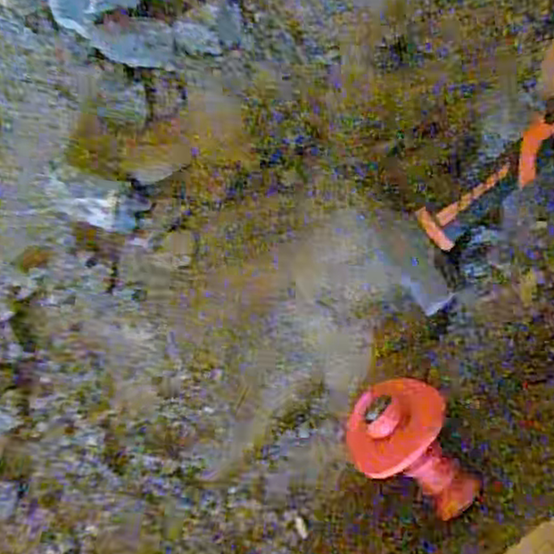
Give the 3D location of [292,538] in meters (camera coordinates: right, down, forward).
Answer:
(0.012, 0.189, 0.523)

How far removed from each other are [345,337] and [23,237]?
0.273 metres

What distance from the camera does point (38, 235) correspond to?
57.0 cm

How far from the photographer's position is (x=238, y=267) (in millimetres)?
561

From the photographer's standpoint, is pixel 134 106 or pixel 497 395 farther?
pixel 134 106

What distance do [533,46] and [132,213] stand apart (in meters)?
0.366

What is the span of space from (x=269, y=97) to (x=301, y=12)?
3.28 inches

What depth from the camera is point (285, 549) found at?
1.717ft

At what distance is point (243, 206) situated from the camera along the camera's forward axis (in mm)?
564

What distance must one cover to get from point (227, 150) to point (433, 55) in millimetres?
196

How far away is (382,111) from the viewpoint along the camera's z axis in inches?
22.39

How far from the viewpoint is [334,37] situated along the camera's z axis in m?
0.578

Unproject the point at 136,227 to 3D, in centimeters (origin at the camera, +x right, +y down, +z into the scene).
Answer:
(-11.4, -4.1, 56.6)

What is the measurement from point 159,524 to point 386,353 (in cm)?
21.0

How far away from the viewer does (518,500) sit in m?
0.477

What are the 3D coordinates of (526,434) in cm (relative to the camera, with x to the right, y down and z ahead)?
(17.8, 11.1, 49.6)

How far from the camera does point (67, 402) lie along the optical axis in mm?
550

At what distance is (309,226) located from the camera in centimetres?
55.7

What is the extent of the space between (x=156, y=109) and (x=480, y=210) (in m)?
0.277

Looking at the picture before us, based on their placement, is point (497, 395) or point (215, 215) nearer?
point (497, 395)
